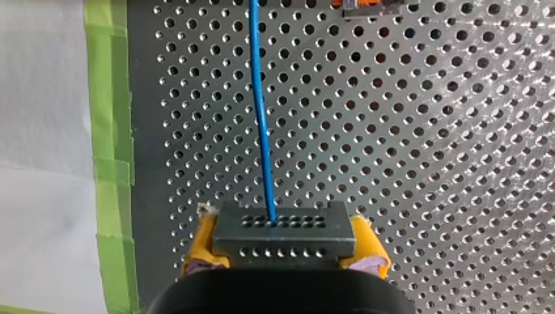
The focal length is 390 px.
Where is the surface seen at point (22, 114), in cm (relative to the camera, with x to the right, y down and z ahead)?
(-26.2, -5.5, 40.4)

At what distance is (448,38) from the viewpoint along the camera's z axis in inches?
12.36

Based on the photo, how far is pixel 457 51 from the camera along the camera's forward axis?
1.038ft

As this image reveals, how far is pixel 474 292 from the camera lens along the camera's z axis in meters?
0.397

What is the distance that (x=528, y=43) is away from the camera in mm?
306

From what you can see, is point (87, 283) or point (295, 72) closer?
point (295, 72)

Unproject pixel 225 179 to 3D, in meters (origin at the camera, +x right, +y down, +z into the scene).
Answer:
(-0.053, 0.012, 0.388)

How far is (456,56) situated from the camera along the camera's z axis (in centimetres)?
32.1

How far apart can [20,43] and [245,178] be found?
249mm

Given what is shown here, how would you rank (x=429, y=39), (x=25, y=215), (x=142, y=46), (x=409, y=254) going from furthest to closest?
(x=25, y=215), (x=409, y=254), (x=142, y=46), (x=429, y=39)

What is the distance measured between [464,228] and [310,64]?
20.8cm

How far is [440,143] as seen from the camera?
1.128 feet

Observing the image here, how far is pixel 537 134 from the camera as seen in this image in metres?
0.330

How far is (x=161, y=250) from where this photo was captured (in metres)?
0.431

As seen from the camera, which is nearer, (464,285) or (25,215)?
(464,285)

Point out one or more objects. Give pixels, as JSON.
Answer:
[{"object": "connector", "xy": [284, 229]}, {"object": "blue cable", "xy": [262, 118]}]

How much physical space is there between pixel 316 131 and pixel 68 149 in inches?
9.99

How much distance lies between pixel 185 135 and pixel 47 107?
0.473 feet
